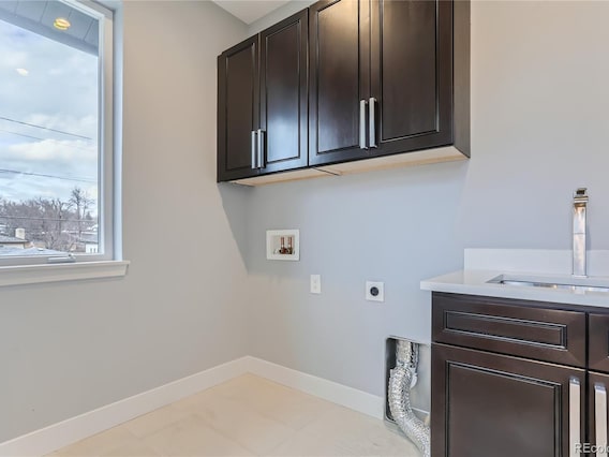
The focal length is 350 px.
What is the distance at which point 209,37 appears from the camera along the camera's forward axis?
2392 mm

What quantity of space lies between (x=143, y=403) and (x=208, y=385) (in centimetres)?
44

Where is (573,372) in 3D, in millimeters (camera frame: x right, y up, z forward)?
(792, -426, 1040)

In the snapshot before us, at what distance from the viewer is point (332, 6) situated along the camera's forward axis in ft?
5.98

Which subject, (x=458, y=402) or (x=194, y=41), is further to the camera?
(x=194, y=41)

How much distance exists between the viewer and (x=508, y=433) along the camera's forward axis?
1.13 m

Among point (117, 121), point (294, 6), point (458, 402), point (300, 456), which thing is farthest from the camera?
point (294, 6)

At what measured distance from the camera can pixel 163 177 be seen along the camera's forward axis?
2.14m

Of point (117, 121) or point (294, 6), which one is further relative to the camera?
point (294, 6)

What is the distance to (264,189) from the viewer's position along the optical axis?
2569mm

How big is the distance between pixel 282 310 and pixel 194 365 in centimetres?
68

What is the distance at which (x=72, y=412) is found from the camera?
1.76m

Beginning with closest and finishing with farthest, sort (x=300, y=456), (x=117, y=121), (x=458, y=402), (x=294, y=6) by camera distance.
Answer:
(x=458, y=402)
(x=300, y=456)
(x=117, y=121)
(x=294, y=6)

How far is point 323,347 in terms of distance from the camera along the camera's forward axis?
2.24 m

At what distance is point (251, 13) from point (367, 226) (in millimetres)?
1763

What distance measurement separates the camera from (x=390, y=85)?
64.6 inches

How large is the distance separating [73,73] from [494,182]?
88.5 inches

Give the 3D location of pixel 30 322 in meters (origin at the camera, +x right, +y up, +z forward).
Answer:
(-1.29, -0.44, 1.63)

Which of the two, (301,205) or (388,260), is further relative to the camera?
(301,205)

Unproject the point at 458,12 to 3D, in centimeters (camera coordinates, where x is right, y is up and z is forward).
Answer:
(68, 95, 155)

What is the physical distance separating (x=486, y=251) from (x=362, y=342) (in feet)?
2.83

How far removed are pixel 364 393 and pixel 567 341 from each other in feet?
4.09

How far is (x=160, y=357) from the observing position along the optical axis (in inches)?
83.4
